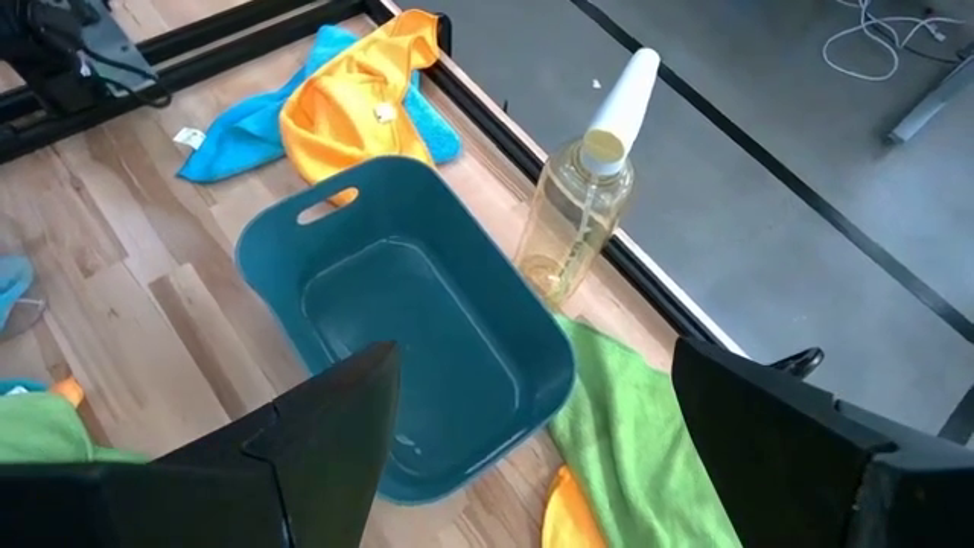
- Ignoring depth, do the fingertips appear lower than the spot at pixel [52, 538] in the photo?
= No
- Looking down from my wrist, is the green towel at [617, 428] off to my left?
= No
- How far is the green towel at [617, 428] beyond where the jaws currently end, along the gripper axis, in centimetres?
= 29.6
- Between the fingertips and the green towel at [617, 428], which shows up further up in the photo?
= The fingertips
